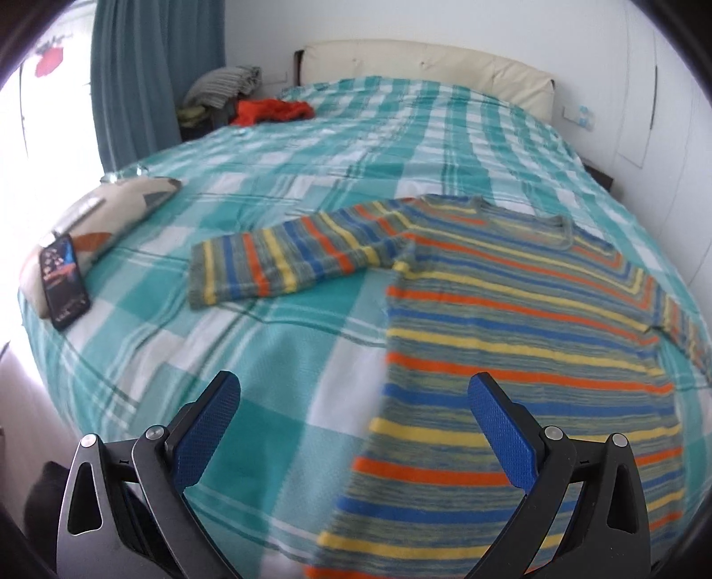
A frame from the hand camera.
What's the spatial distance between the point at (193, 393) and the small striped sweater near (511, 321) in cm?

27.8 cm

What depth would a depth sensor at the camera report for the point at (266, 156) in cm?

58.2 cm

Need depth of the point at (538, 435) from the camera. Report lengths in cm.

5.9 cm

Locate a teal checked bedspread and estimate the distance from the camera (cm).

(276, 356), 20.3 cm

